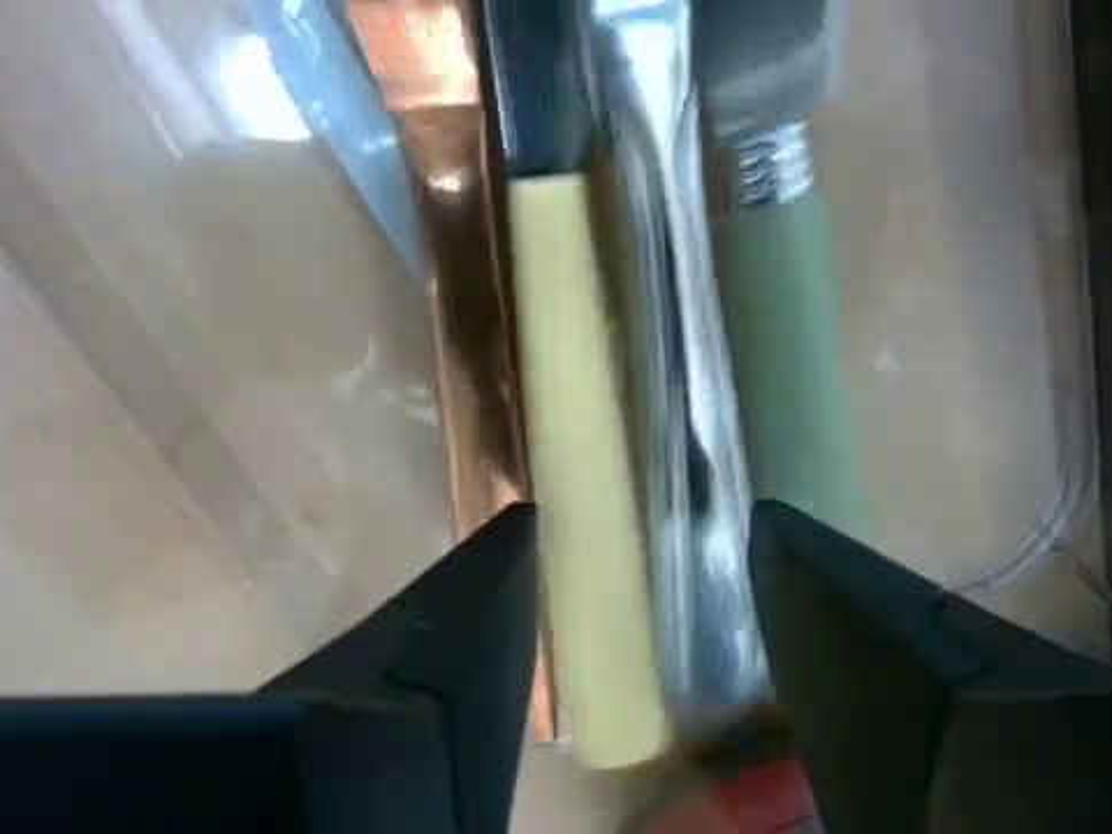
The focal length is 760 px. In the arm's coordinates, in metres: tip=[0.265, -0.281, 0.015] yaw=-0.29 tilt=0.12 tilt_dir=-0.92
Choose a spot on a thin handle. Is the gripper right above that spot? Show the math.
Thin handle: at (594, 557)
Going straight down, the gripper lands at: (658, 537)
Error right in the image ≈ -0.010 m
Error up in the image ≈ -0.003 m
Image right, in the arm's axes = (cos(yaw), sin(yaw)) = (cos(-0.29), sin(-0.29)) = (0.958, -0.286)
Image up, in the arm's axes = (-sin(yaw), cos(yaw)) = (0.286, 0.958)
Move = error right · image right + error up · image up = -0.010 · (0.958, -0.286) + (-0.003) · (0.286, 0.958) = (-0.010, 0.000) m
Target = tip + move = (0.265, -0.281) + (-0.010, 0.000) = (0.255, -0.281) m
Distance to move = √((-0.010)² + 0.000²) = 0.010 m
Lined up (within 0.02 m)? 0.010 < 0.02, so yes
